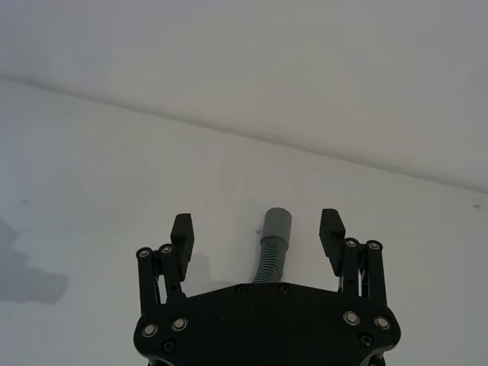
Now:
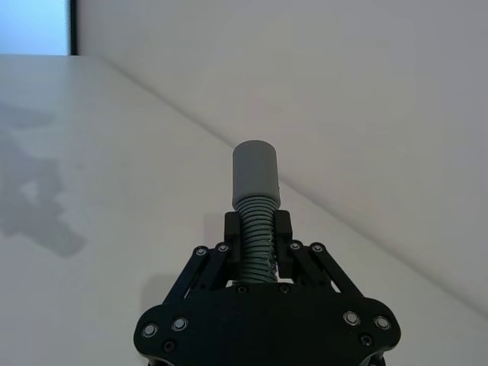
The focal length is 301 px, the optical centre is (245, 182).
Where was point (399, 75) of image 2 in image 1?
out of view
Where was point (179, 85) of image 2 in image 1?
[84, 74]
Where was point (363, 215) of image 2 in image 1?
[319, 141]
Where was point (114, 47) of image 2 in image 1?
out of view
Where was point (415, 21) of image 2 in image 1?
out of view
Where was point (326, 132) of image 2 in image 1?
[257, 72]
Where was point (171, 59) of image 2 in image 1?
[61, 48]
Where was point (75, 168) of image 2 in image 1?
[7, 209]
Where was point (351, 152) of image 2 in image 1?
[289, 84]
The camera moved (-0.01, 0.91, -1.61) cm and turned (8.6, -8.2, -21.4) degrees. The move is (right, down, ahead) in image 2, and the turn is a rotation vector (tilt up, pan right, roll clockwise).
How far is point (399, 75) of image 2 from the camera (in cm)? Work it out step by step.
Match in image 1: out of view, so can't triangulate
Estimated depth ≈ 30.9 cm
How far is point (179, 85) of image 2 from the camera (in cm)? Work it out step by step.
Match in image 1: (84, 74)
Lens distortion: small
Without the rotation = (84, 74) rotated by (-8.6, 8.2, 21.4) degrees = (178, 88)
Disparity in y = 88 - 85 = 3 px, too small to triangulate
Estimated depth ≈ 54.5 cm
